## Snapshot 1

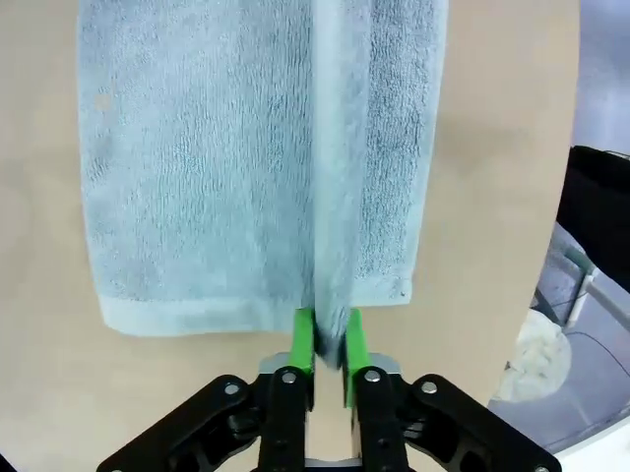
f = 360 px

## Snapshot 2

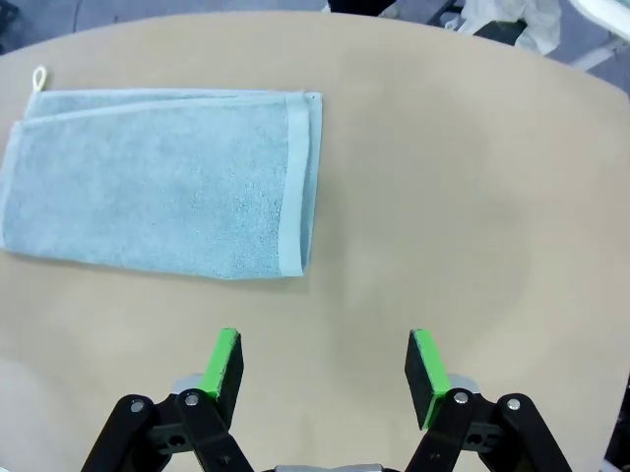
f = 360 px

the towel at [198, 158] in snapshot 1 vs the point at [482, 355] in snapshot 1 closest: The towel at [198, 158] in snapshot 1
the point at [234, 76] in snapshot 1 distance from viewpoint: 14.3 cm
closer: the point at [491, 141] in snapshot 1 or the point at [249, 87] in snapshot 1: The point at [249, 87] in snapshot 1
